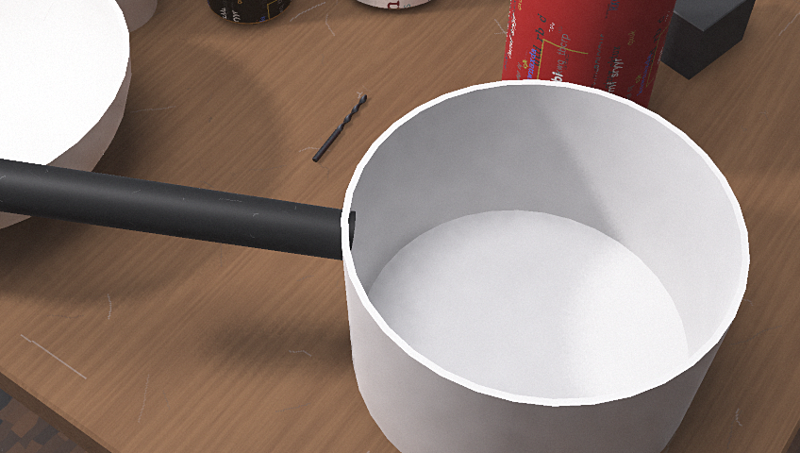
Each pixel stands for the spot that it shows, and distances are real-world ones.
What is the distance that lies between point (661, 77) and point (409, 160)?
0.668 feet

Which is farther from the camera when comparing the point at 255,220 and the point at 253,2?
the point at 253,2

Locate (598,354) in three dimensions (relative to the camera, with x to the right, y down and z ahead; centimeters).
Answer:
(9.5, 6.1, 54.4)

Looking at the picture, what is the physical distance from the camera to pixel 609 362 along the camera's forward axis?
21.32 inches

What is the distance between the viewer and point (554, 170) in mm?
570

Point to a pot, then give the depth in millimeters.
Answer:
(491, 264), 576 millimeters

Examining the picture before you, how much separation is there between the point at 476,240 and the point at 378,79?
0.129 m

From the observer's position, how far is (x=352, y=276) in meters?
0.459

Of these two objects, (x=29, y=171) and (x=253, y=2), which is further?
(x=253, y=2)

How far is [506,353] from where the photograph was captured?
0.544 meters

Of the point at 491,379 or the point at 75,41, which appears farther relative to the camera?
the point at 75,41

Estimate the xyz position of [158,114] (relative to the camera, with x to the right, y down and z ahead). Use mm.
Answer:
(-136, -63, 640)

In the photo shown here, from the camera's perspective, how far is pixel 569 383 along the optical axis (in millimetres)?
535

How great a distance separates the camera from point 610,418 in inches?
17.33

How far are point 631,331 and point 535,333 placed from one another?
1.85 inches

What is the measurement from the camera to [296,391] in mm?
535

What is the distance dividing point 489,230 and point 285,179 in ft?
0.373

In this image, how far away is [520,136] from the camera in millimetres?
553
